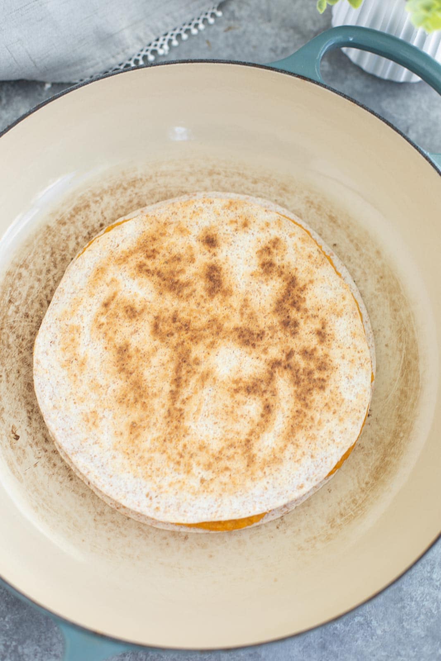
Operator: need width of the toasted flour tortilla
Report lengths in cm.
Robot: Around 20.0 cm, I'd say.
